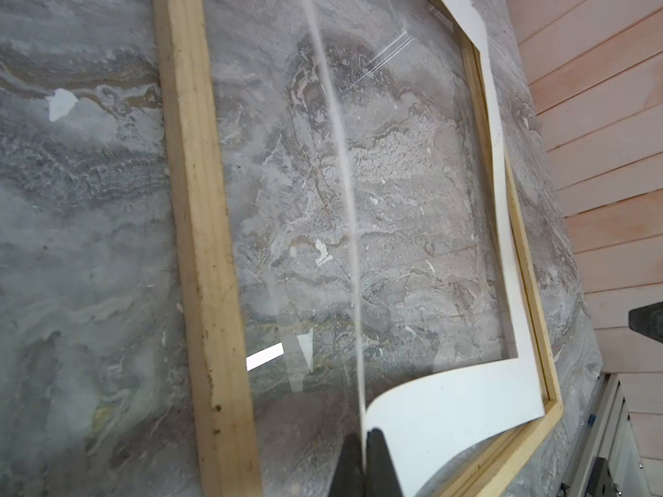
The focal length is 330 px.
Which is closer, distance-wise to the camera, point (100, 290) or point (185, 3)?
point (100, 290)

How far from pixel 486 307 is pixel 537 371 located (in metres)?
0.091

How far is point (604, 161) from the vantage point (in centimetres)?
52.4

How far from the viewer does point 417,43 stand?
31.1cm

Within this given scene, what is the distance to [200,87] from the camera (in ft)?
0.464

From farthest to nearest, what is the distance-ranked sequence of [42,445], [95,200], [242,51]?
[242,51]
[95,200]
[42,445]

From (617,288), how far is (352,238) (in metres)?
0.591

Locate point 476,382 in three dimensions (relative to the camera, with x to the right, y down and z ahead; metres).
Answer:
(0.111, 0.096, 0.238)

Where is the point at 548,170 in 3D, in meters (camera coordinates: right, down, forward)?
(0.363, -0.122, 0.519)

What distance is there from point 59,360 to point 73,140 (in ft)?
0.234

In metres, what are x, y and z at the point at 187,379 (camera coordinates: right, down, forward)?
(-0.055, 0.048, 0.133)

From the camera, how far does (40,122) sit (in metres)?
0.125

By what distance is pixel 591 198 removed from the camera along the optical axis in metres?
0.541

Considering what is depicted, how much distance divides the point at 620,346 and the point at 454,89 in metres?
0.535

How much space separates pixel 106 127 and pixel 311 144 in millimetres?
98

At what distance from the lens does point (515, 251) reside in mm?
335

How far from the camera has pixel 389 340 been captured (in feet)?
0.665

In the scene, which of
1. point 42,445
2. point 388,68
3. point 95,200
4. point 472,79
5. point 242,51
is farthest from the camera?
point 472,79

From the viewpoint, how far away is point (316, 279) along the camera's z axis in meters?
0.179

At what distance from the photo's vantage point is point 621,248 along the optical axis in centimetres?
51.8

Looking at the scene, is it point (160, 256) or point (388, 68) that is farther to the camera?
point (388, 68)

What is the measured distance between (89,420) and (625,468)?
687mm

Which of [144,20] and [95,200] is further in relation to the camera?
[144,20]
